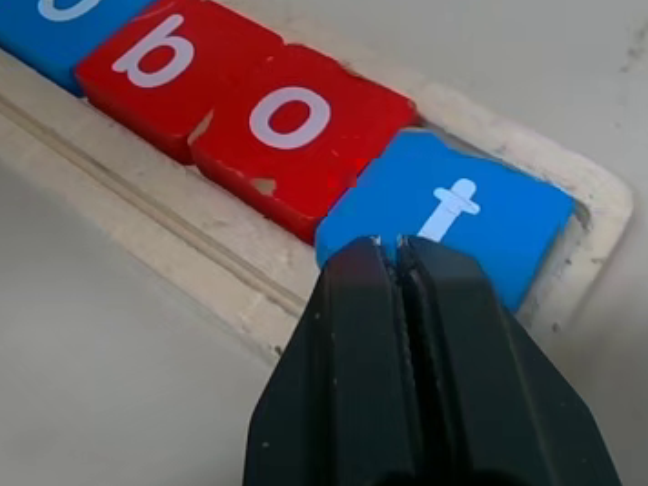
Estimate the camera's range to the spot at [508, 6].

14.9 centimetres.

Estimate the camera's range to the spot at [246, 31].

14.1 centimetres.

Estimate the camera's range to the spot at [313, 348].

7.6 centimetres.

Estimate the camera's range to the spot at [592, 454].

6.4 centimetres.

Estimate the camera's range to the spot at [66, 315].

12.1 centimetres.

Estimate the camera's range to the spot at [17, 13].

14.9 centimetres.

